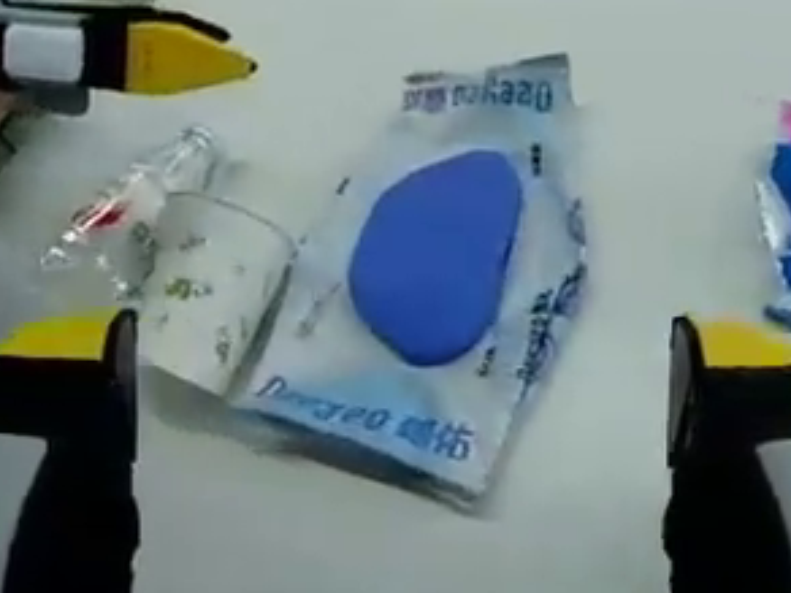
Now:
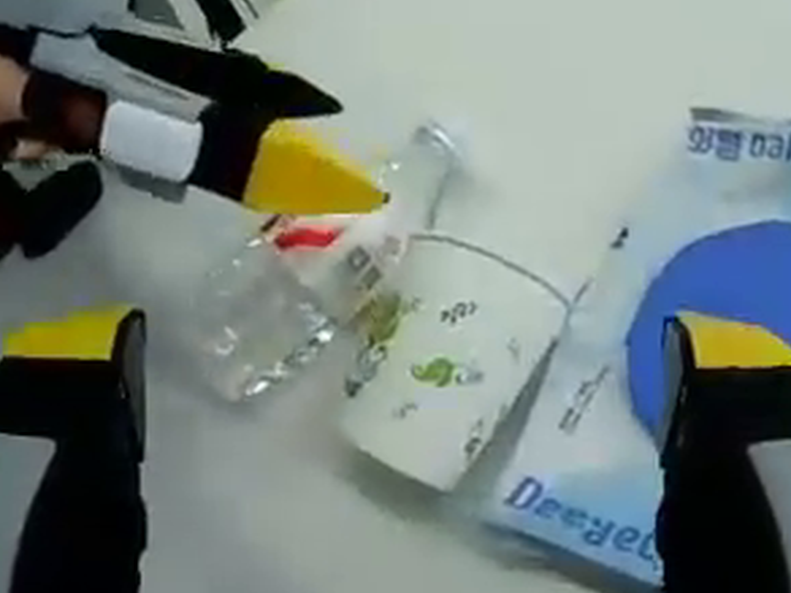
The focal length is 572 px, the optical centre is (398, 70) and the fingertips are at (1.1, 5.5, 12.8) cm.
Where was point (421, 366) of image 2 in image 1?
[168, 286]
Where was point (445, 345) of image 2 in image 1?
[183, 268]
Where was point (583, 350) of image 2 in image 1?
[315, 275]
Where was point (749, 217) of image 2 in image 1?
[448, 153]
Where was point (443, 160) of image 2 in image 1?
[207, 153]
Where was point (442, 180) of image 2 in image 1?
[208, 170]
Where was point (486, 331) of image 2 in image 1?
[214, 256]
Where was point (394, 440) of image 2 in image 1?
[159, 347]
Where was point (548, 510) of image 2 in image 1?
[289, 397]
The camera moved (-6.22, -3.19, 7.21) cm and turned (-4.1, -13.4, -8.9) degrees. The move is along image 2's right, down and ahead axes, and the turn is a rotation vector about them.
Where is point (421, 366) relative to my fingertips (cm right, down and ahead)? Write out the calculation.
Same point in image 1: (168, 286)
Lens distortion: large, but it mostly cancels out here
Corrected for the turn = (168, 286) rotated by (4.1, 13.4, 8.9) degrees = (291, 203)
Parallax in y = 203 - 366 = -163 px
Pixels from centre = 203 - 70 = 133 px
Depth = (focal length * move down - pixels from centre * move ahead) / parallax = (572 * (-3.19) - 133 * 7.21) / (-163) = (-1824.68 - 958.93) / (-163) = -2783.61 / (-163) = 17.1 cm
Right of the camera ≈ 0.7 cm
Down from the camera ≈ 9.8 cm
From the fingertips = (right, down, depth) - fingertips = (0.7, 9.8, 17.1) - (1.1, 5.5, 12.8) = (-0.4, 4.3, 4.3) cm
Is that point where the fingertips would close? no
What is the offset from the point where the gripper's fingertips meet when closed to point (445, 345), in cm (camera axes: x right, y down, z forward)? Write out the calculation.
Same point in image 1: (183, 268)
Lens distortion: large, but it mostly cancels out here
Corrected for the turn = (183, 268) rotated by (4.1, 13.4, 8.9) degrees = (306, 190)
Parallax in y = 190 - 345 = -155 px
Pixels from centre = 190 - 70 = 120 px
Depth = (focal length * move down - pixels from centre * move ahead) / parallax = (572 * (-3.19) - 120 * 7.21) / (-155) = (-1824.68 - 865.2) / (-155) = -2689.88 / (-155) = 17.4 cm
Right of the camera ≈ 1.5 cm
Down from the camera ≈ 9.2 cm
From the fingertips = (right, down, depth) - fingertips = (1.5, 9.2, 17.4) - (1.1, 5.5, 12.8) = (0.4, 3.7, 4.6) cm
Is that point where the fingertips would close? no
